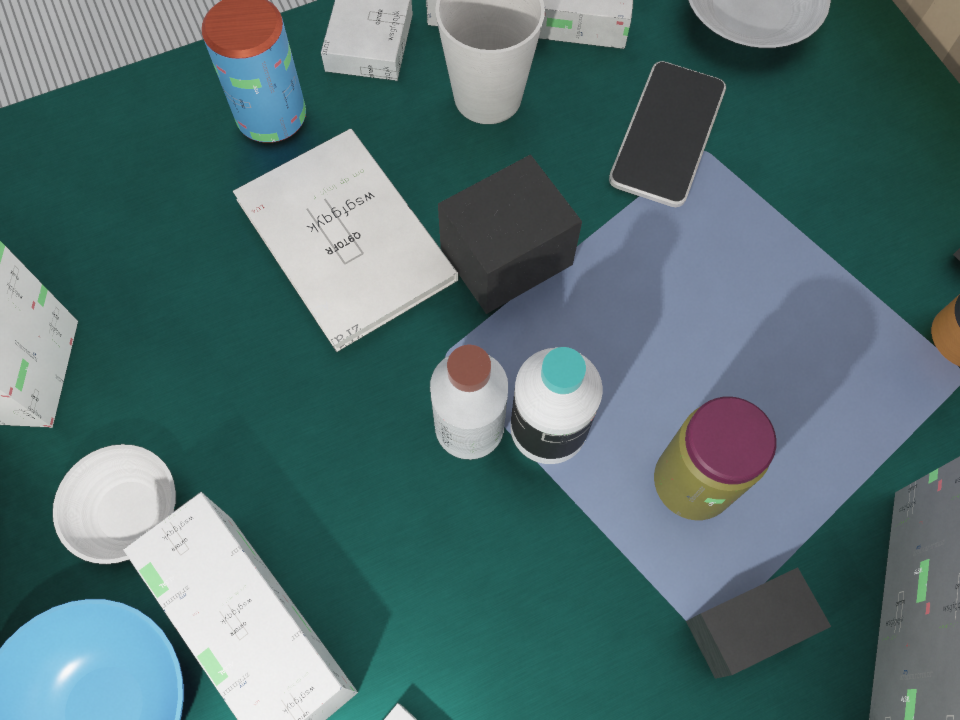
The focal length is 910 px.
<question>What would you say the width of the box at (508, 233) is?</question>
<answer>11.1 centimetres.</answer>
<question>Estimate the distance between the camera and the box at (508, 233).</question>
<answer>72.0 centimetres.</answer>
<question>What's the 3D distance the can at (255, 68) to the box at (508, 233)?</question>
<answer>25.1 centimetres.</answer>
